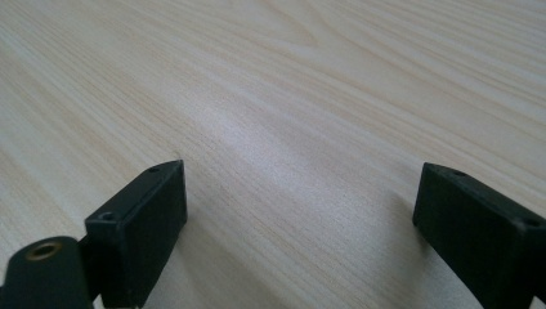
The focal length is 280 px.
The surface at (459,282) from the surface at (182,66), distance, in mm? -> roughly 144 mm
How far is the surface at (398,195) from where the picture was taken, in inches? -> About 4.2 in.
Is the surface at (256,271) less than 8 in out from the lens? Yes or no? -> yes
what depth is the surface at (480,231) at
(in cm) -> Estimated at 6.3 cm.
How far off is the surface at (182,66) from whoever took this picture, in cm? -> Around 13.8 cm.
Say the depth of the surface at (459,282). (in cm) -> Close to 9.2 cm.
